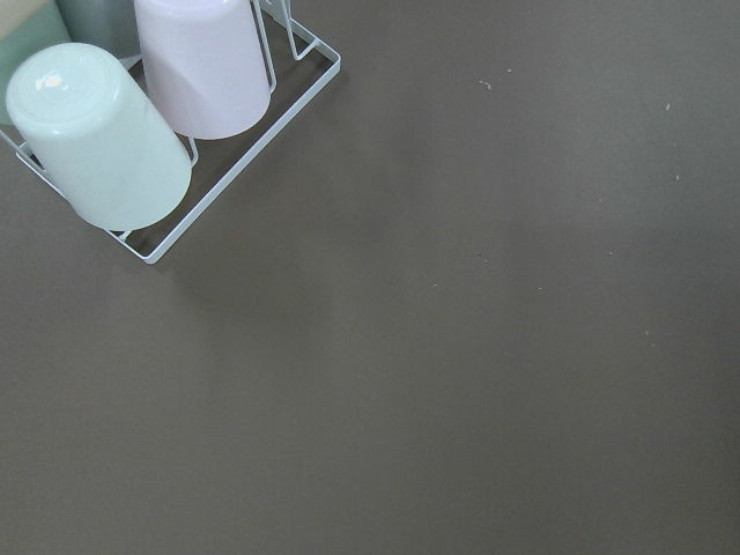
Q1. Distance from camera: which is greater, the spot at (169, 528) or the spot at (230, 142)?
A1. Of the spot at (169, 528) and the spot at (230, 142), the more distant from the viewpoint is the spot at (230, 142).

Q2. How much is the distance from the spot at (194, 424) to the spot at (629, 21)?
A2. A straight line from the spot at (194, 424) to the spot at (629, 21) would be 510 millimeters long.

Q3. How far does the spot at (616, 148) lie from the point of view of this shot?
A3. The image puts the spot at (616, 148) at a depth of 460 millimeters.

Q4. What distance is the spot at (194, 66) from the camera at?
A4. The image puts the spot at (194, 66) at a depth of 292 millimeters.

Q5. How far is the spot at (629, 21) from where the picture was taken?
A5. The distance from the camera to the spot at (629, 21) comes out to 495 millimeters.

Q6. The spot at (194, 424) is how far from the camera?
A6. As far as I can tell, the spot at (194, 424) is 370 millimeters from the camera.

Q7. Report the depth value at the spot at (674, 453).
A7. In this image, the depth of the spot at (674, 453) is roughly 399 millimeters.

